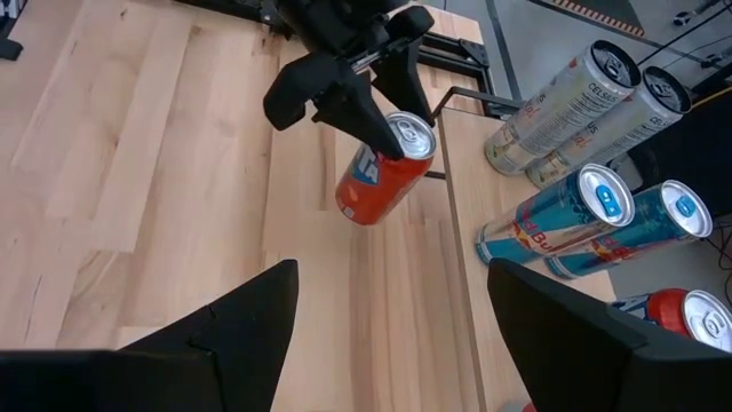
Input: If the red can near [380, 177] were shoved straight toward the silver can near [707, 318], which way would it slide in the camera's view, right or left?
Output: Right.
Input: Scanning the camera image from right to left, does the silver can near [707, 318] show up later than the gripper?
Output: No.
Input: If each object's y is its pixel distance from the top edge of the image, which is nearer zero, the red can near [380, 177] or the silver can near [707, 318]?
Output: The red can.
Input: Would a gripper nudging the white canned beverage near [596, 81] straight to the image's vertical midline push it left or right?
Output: Left.
